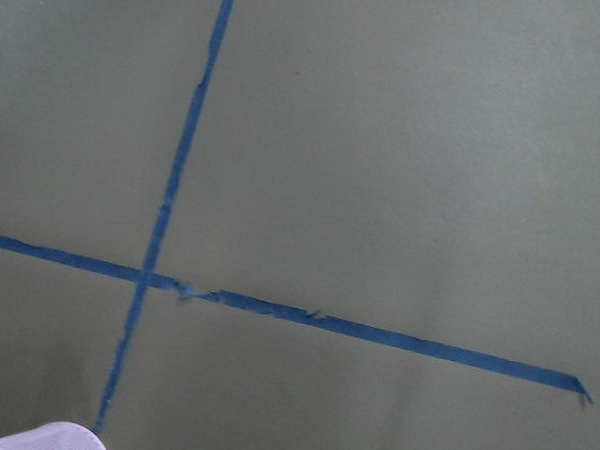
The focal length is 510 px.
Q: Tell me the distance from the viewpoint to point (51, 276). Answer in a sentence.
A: Looking through the camera, point (51, 276) is about 39.2cm away.
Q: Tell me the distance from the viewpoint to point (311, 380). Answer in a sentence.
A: Looking through the camera, point (311, 380) is about 35.7cm away.
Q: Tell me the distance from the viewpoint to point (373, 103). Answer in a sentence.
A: Looking through the camera, point (373, 103) is about 40.0cm away.
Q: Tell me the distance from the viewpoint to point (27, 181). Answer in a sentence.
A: Looking through the camera, point (27, 181) is about 41.2cm away.
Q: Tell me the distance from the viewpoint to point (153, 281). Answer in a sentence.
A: Looking through the camera, point (153, 281) is about 38.3cm away.
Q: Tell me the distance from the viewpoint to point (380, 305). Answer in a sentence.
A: Looking through the camera, point (380, 305) is about 36.5cm away.
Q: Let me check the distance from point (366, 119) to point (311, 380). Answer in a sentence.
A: The vector from point (366, 119) to point (311, 380) has a length of 19.8cm.
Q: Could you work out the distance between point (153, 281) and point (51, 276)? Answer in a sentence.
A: The segment joining point (153, 281) and point (51, 276) has a length of 8.3cm.
